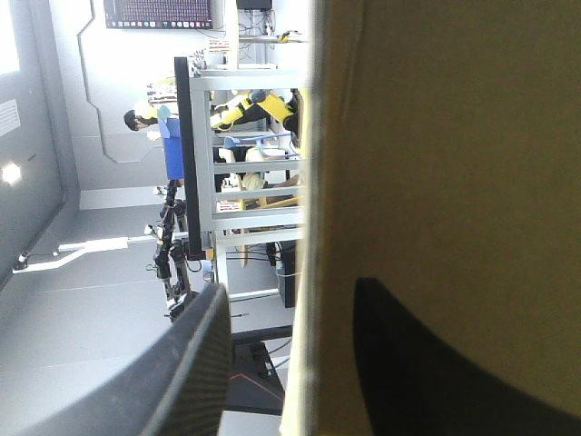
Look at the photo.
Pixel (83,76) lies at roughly 16 feet from the camera.
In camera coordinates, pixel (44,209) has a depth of 15 feet.
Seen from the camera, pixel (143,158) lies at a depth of 17 feet.
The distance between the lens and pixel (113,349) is 10 feet.
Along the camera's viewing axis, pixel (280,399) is 6 feet out.
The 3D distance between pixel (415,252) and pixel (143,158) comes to 18 feet.
